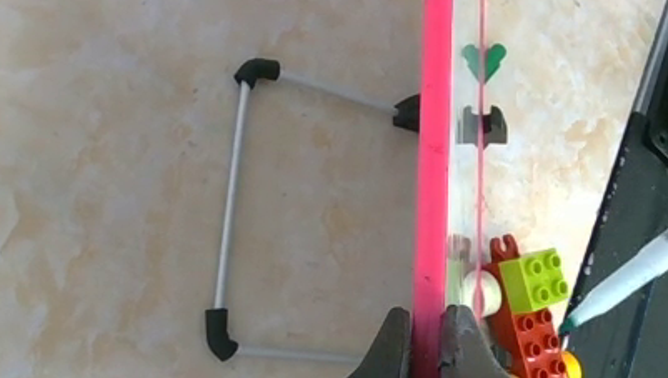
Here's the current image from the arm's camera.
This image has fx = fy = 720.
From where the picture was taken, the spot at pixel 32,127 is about 0.341 m away.
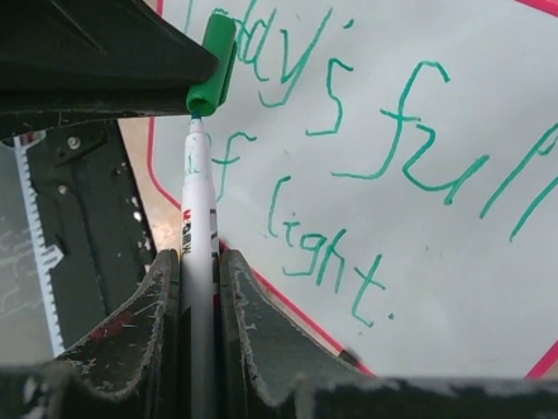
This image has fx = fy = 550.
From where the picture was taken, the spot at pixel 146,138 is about 0.570 m away.
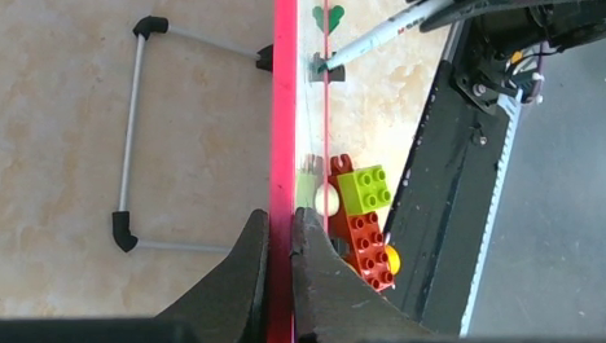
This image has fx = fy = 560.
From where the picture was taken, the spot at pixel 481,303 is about 0.553 m away.
